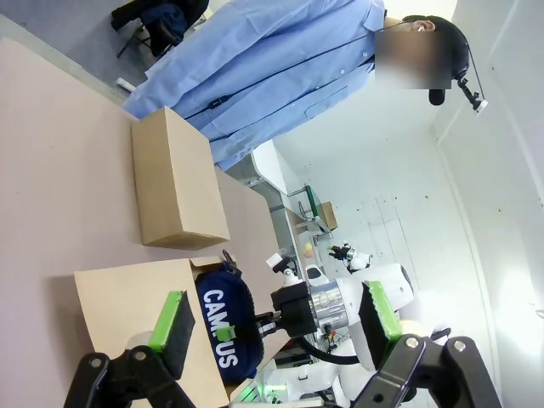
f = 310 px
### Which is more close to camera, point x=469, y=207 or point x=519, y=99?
point x=519, y=99

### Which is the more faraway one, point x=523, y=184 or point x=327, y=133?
point x=327, y=133

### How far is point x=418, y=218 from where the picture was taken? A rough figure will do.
3.3 m

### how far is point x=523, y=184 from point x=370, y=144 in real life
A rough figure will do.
1.9 m

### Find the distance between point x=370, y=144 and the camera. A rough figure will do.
3.6 m

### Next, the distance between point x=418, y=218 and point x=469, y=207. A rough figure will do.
0.6 m

